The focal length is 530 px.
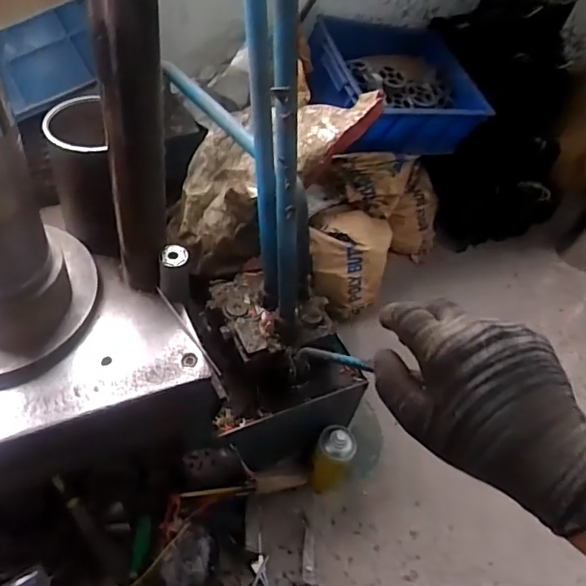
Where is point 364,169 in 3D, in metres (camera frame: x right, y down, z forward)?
(0.155, -0.283, 1.205)

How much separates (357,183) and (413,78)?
0.916ft

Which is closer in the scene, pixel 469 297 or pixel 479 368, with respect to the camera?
pixel 479 368

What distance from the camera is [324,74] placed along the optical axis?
1.138 meters

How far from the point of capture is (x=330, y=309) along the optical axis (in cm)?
123.0

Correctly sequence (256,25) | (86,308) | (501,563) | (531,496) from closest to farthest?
(531,496) < (256,25) < (86,308) < (501,563)

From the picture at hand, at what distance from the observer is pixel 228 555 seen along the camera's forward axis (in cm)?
89.9

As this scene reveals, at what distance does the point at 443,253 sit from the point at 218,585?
1023 mm

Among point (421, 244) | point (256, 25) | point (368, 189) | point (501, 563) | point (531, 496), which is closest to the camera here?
point (531, 496)

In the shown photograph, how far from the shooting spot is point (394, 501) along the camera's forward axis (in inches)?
40.05

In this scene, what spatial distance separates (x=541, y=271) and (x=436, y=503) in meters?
0.812

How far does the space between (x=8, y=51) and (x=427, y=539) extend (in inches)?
41.66

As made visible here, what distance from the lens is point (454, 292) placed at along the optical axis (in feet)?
4.958

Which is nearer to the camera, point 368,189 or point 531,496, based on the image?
point 531,496

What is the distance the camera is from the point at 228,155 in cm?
90.7

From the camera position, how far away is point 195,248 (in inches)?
33.97

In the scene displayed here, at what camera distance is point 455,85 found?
1331mm

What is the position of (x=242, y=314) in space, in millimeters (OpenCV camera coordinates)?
(-82, 31, 823)

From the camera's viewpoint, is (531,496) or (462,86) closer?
(531,496)

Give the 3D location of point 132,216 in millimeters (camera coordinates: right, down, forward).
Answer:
(-200, -96, 623)

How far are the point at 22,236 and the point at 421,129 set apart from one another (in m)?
0.935

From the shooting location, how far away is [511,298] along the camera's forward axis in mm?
1498

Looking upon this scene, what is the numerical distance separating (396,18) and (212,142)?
2.401 ft
